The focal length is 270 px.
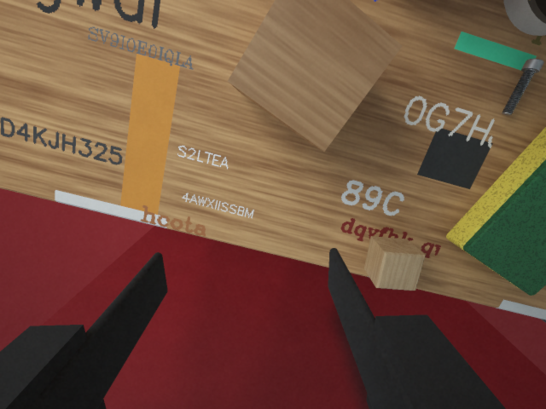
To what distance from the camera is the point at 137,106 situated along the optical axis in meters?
0.18

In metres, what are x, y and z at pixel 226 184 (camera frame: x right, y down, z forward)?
(-0.035, -0.015, 0.200)

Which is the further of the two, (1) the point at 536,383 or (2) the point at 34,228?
(2) the point at 34,228

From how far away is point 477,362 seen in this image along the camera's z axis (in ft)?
1.91

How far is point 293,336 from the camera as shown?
51.0 cm

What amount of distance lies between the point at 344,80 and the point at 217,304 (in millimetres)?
508

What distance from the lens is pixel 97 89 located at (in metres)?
0.18

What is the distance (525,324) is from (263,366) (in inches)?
46.73

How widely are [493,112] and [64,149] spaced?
30.4 centimetres

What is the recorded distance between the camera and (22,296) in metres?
1.00

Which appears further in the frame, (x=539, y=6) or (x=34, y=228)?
(x=34, y=228)

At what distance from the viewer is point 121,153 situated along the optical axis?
0.632ft

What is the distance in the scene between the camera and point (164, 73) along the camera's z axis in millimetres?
177

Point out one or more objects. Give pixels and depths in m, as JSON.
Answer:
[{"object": "bolt", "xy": [522, 84], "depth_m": 0.173}, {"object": "cube", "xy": [313, 65], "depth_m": 0.124}, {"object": "sponge", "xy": [511, 221], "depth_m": 0.181}]

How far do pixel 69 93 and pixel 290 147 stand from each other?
0.15 metres

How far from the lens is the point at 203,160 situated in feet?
0.64

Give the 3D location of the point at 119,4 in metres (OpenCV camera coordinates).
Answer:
(-0.095, -0.124, 0.166)

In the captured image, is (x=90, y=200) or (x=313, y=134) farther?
(x=90, y=200)
